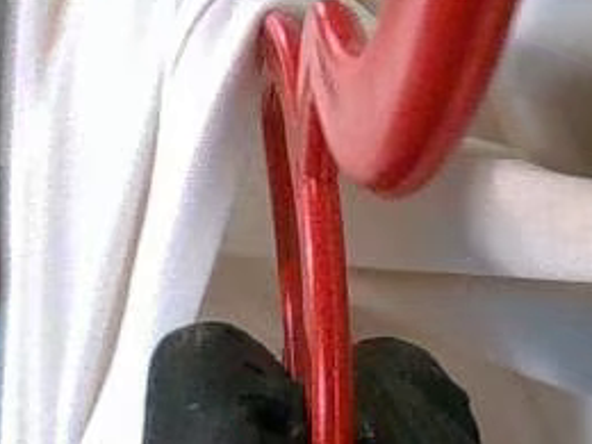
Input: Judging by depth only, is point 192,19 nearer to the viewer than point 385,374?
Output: No.
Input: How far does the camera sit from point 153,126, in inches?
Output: Around 5.6 in.
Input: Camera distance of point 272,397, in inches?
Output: Around 2.9 in.
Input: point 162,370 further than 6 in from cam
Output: No.
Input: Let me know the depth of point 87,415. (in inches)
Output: Around 5.5 in.
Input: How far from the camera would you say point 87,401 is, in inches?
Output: Around 5.6 in.
